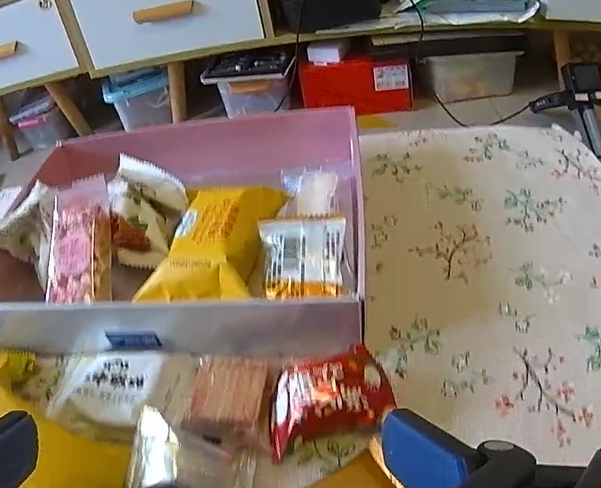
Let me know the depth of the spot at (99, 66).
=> 41.1 in or so.
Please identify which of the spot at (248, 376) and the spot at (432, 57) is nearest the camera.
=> The nearer one is the spot at (248, 376).
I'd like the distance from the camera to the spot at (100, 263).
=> About 12.4 in.
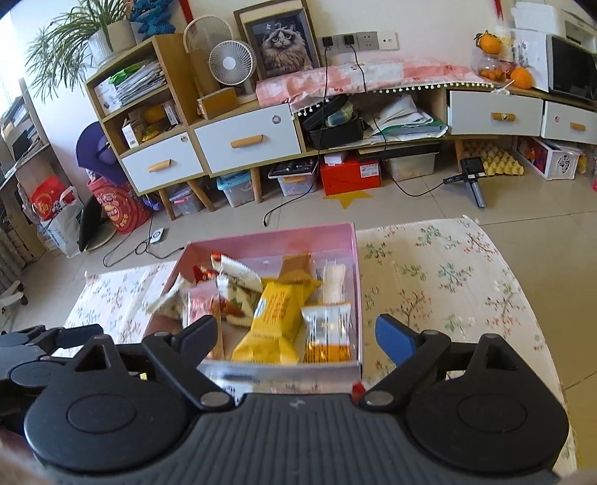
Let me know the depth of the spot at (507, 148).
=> 41.0 in or so.
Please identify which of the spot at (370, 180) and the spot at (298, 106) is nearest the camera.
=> The nearer one is the spot at (298, 106).
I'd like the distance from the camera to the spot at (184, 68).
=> About 32.4 in.
